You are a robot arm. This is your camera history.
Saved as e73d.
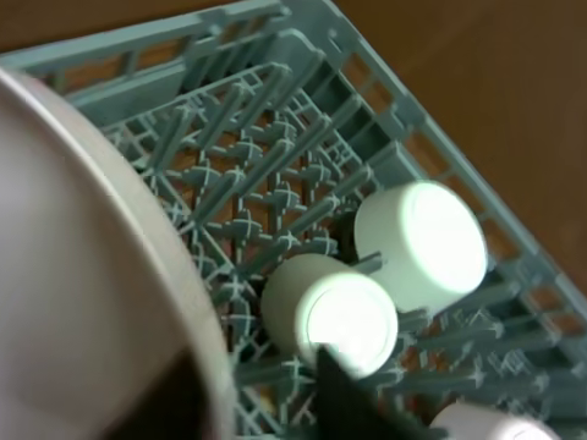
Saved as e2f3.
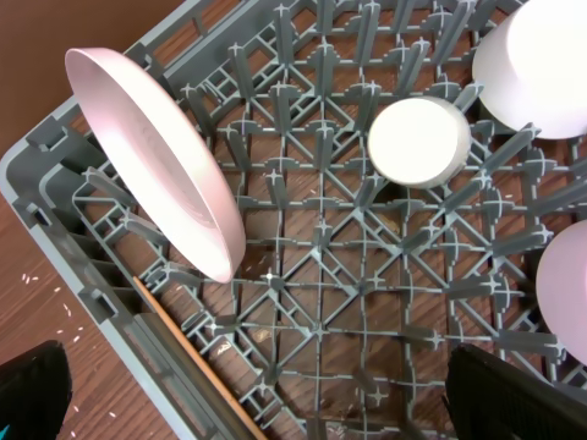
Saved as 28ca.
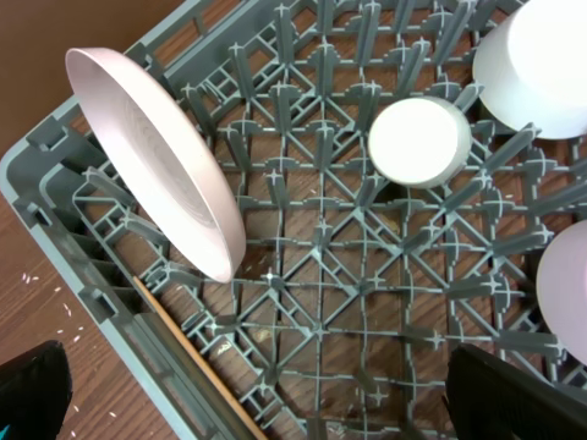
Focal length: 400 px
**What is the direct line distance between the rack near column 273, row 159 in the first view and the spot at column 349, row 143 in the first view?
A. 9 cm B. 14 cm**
B.

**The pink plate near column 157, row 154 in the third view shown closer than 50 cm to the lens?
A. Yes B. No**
A.

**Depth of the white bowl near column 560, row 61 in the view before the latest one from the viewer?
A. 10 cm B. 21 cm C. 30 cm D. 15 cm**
C.

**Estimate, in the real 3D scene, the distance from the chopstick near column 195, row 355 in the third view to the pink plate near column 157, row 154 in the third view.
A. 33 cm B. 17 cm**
B.

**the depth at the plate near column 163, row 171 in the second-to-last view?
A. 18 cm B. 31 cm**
B.

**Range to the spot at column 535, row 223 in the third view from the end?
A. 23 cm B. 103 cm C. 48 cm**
C.

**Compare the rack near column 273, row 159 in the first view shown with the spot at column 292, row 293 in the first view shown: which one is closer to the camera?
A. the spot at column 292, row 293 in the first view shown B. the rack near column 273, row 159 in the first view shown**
A.

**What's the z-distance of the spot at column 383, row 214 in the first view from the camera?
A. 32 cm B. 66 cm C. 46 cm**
A.

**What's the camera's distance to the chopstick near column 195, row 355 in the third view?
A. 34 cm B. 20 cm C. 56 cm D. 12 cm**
A.

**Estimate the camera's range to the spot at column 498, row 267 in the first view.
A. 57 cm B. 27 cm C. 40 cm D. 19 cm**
C.

